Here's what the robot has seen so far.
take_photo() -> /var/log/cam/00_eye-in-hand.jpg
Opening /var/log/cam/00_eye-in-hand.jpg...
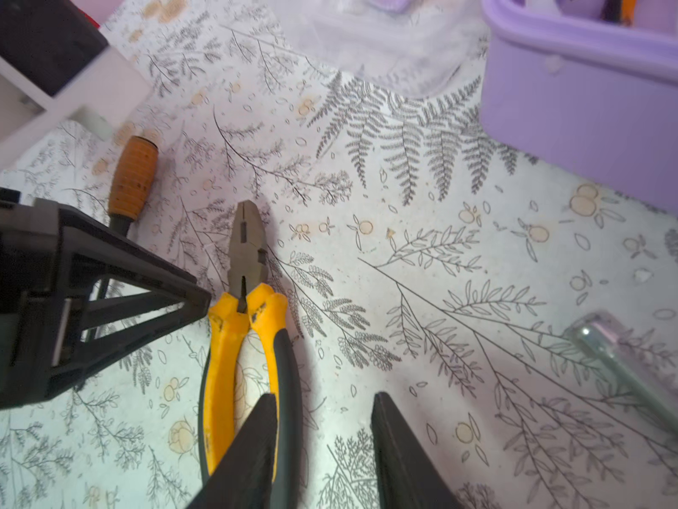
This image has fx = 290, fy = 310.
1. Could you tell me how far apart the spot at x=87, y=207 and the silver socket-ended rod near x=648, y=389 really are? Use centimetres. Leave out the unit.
39.7
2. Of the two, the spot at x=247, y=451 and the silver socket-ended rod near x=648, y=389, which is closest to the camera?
spot at x=247, y=451
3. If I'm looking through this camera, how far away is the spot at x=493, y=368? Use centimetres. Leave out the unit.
13.8
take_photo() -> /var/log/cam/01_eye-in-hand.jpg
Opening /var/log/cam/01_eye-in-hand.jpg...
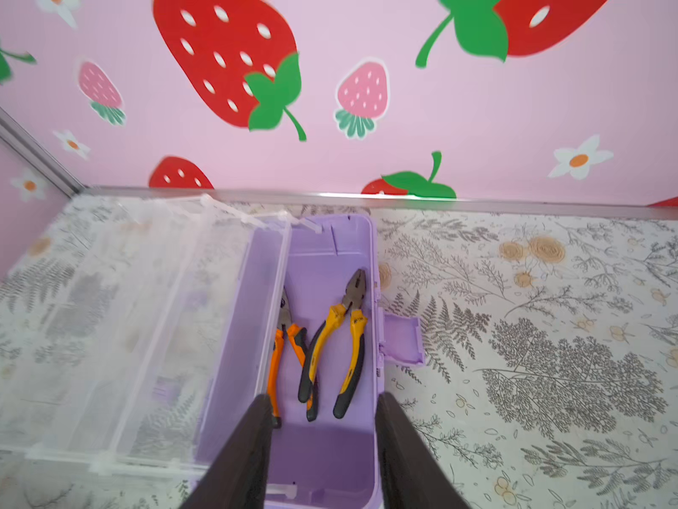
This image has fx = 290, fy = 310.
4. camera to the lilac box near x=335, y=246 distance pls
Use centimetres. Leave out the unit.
39.3
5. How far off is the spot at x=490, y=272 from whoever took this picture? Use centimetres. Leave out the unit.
36.8
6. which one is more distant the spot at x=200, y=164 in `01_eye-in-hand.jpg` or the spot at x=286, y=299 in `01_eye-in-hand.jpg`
spot at x=200, y=164 in `01_eye-in-hand.jpg`
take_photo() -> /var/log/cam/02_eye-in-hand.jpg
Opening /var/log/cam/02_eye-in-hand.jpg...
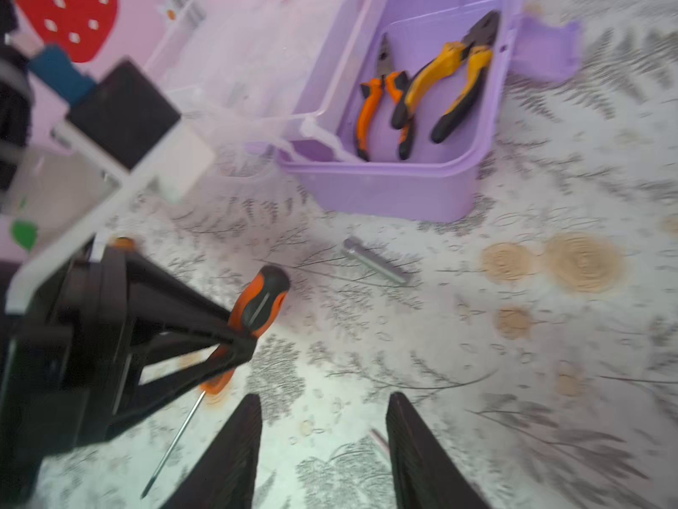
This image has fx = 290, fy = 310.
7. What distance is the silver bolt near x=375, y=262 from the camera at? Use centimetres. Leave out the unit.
23.1
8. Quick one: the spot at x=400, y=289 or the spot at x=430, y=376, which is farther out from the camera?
spot at x=400, y=289
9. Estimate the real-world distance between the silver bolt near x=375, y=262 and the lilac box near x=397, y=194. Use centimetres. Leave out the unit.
5.5
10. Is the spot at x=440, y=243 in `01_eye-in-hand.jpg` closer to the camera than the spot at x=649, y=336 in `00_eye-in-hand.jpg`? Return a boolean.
false
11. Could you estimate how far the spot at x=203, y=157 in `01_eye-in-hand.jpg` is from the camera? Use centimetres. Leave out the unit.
48.6
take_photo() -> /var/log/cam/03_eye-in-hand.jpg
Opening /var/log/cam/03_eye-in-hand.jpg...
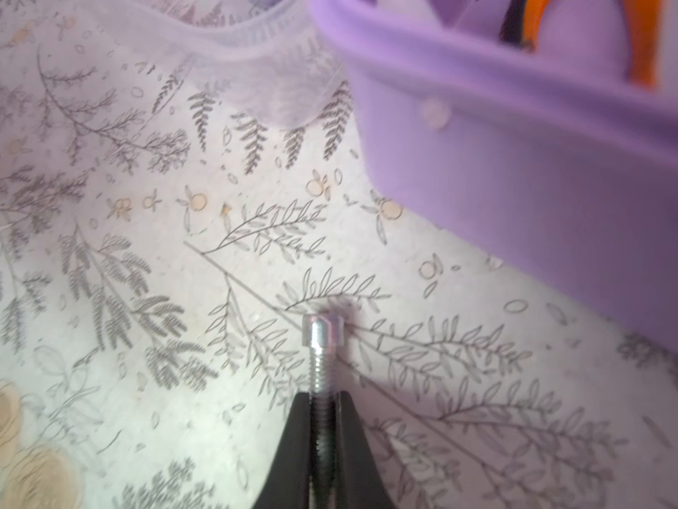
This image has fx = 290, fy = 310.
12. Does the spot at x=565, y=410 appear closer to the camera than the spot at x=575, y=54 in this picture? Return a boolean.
true
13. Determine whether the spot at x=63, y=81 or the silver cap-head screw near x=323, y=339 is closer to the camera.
silver cap-head screw near x=323, y=339
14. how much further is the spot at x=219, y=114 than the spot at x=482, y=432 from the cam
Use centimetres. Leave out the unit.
4.8
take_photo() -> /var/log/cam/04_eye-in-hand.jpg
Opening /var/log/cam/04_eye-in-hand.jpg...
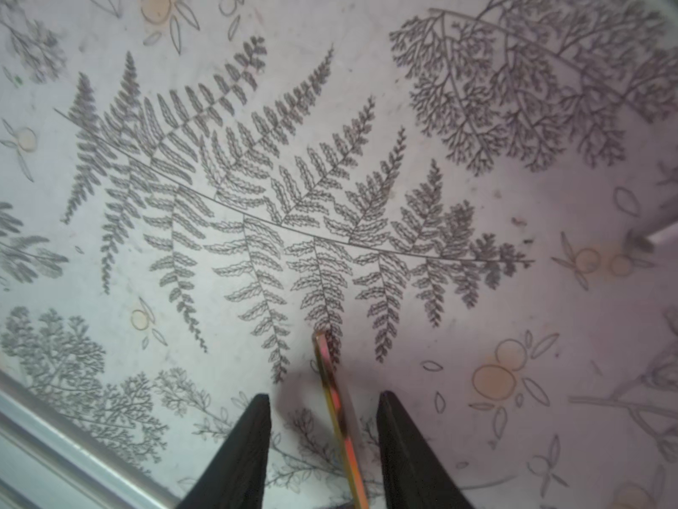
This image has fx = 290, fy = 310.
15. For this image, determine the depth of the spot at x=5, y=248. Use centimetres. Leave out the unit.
10.5
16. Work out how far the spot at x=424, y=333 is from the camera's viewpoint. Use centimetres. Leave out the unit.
9.4
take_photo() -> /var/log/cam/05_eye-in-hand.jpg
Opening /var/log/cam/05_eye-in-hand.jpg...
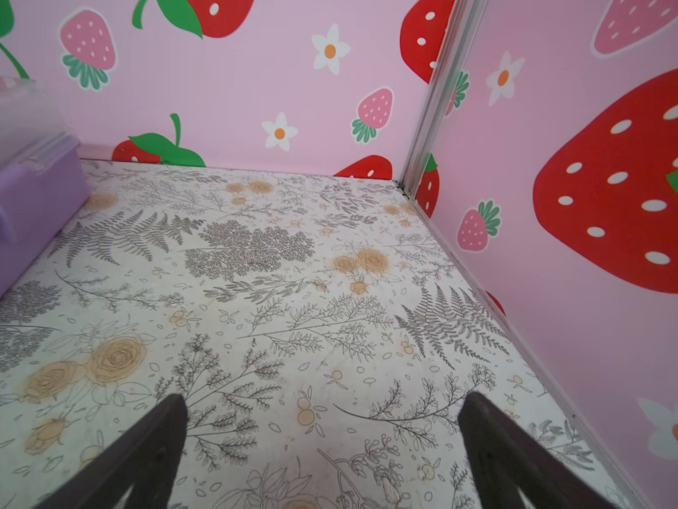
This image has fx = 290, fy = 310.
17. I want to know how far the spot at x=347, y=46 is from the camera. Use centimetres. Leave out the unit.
45.3
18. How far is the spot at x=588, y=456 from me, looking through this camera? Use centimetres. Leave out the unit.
24.5
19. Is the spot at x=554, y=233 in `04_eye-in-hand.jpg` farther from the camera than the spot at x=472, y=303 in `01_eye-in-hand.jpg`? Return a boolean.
false
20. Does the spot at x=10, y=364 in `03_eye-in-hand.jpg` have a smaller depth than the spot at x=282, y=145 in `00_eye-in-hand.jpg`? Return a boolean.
true
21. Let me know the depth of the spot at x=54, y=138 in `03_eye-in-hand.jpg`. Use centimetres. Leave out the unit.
15.5
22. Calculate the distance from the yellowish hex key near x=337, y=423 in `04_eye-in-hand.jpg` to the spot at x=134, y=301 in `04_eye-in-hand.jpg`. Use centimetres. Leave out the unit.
8.5
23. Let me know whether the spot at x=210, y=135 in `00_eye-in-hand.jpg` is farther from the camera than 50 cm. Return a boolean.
false
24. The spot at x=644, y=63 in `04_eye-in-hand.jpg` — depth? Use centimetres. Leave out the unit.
7.8
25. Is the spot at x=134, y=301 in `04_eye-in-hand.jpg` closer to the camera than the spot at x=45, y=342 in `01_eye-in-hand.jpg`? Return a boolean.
true
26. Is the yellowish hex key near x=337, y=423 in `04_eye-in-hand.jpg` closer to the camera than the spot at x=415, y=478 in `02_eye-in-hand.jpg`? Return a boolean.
false
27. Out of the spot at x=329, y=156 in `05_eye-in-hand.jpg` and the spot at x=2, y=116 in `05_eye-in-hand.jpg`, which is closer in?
spot at x=2, y=116 in `05_eye-in-hand.jpg`
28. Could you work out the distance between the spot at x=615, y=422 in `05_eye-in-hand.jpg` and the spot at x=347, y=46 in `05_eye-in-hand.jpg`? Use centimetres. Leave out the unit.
55.0
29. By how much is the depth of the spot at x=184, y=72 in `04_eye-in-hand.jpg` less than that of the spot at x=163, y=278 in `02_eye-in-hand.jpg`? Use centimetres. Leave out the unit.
5.9
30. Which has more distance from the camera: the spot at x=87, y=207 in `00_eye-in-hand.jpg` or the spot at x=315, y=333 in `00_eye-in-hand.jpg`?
spot at x=87, y=207 in `00_eye-in-hand.jpg`
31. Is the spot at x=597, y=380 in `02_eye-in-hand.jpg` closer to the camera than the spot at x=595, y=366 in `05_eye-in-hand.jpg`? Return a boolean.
true
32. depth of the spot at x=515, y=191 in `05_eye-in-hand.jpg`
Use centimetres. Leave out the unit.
38.7
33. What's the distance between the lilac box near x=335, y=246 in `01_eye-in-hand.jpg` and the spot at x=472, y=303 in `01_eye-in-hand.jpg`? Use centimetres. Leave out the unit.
18.2
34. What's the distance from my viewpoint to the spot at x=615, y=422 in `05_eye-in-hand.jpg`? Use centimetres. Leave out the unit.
29.0
